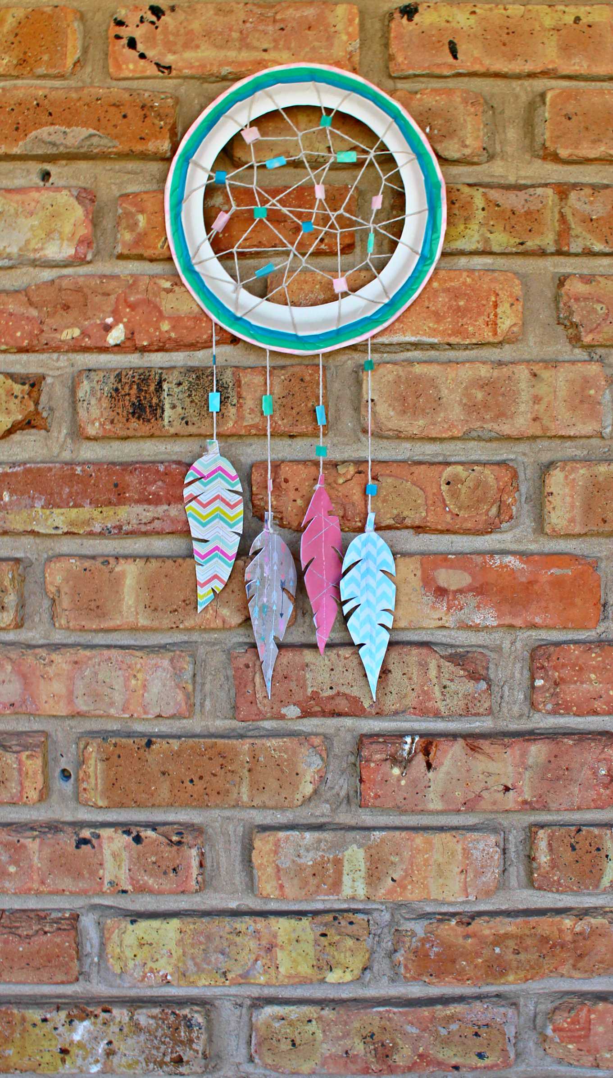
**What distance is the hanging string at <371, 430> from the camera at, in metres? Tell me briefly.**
The camera is separated from the hanging string at <371, 430> by 0.692 metres.

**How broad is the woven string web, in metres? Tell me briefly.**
Width-wise, the woven string web comes in at 0.185 metres.

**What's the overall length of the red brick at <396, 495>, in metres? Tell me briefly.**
The maximum extent of the red brick at <396, 495> is roughly 0.204 metres.

